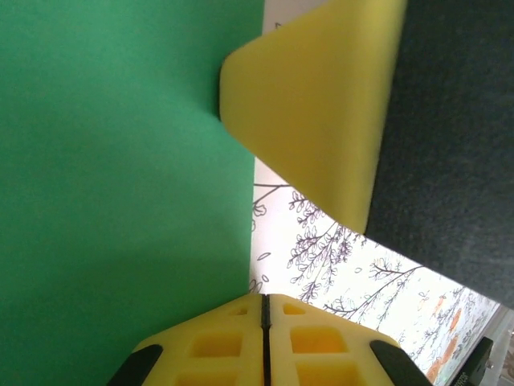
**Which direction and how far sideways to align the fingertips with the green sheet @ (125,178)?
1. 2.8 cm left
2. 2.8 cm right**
1

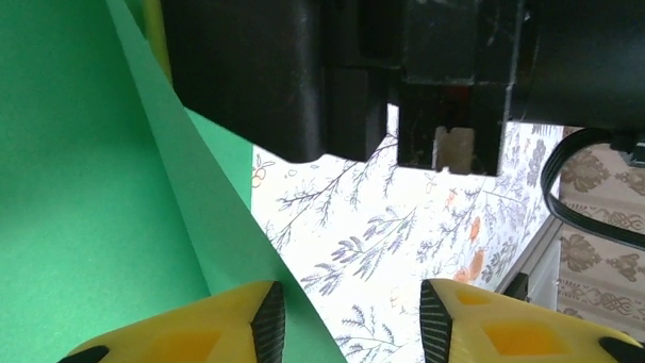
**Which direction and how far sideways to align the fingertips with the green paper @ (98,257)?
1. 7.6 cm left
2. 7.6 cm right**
1

